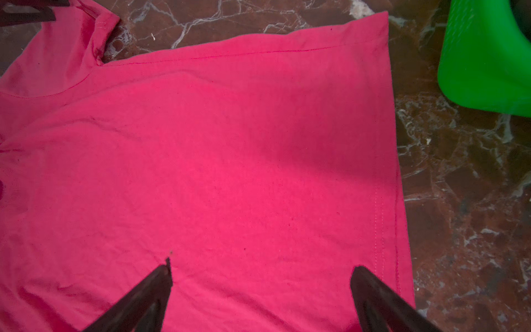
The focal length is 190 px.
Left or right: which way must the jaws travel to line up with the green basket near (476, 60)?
Should be right.
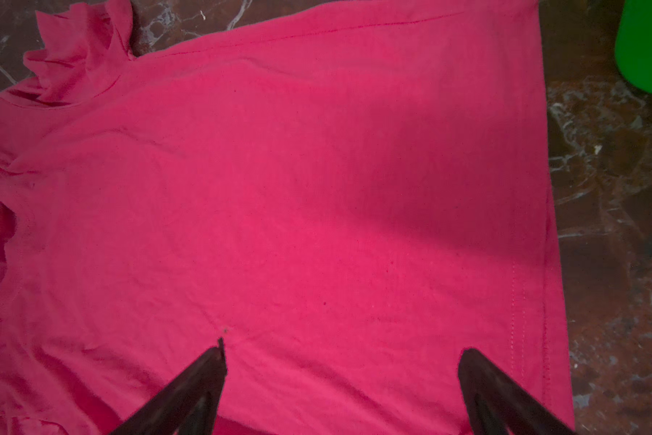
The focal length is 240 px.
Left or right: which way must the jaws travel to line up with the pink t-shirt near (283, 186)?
Should be left.
